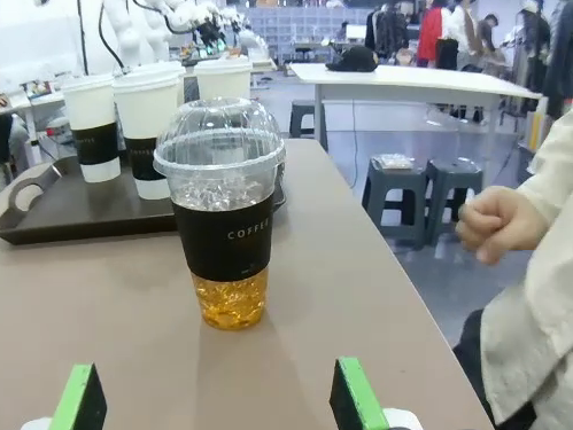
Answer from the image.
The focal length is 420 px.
From where the picture was taken, the surface at (153, 338) is about 318 millimetres away.
The depth at the surface at (450, 115) is 4792 millimetres.
When the surface at (173, 369) and the surface at (291, 227) are compared by camera distance, the farther is the surface at (291, 227).
Measured from the camera, the farther of the surface at (149, 323) and the surface at (464, 26) is the surface at (464, 26).
